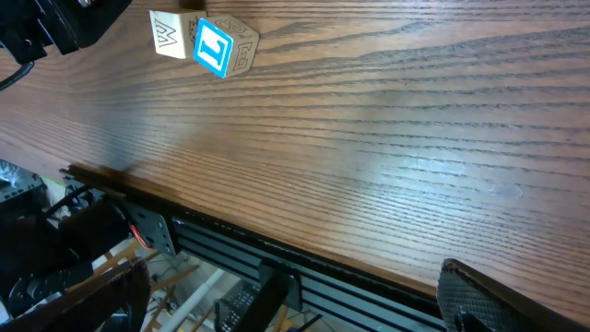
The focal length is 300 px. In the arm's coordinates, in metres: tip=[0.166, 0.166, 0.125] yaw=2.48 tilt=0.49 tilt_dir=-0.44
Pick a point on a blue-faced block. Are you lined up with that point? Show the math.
Blue-faced block: at (214, 48)
Going straight down, the gripper lands at: (387, 125)
Error right in the image ≈ -0.116 m
Error up in the image ≈ 0.044 m
Image right, in the arm's axes = (cos(yaw), sin(yaw)) = (cos(2.48), sin(2.48)) = (-0.789, 0.614)
Image up, in the arm's axes = (-sin(yaw), cos(yaw)) = (-0.614, -0.789)
Move = error right × image right + error up × image up = -0.116 × (-0.789, 0.614) + 0.044 × (-0.614, -0.789) = (0.065, -0.106) m
Target = tip + move = (0.166, 0.166) + (0.065, -0.106) = (0.231, 0.060) m
Distance to move = √(0.065² + (-0.106)²) = 0.124 m
Lined up (within 0.02 m)? 0.124 ≥ 0.02, so no
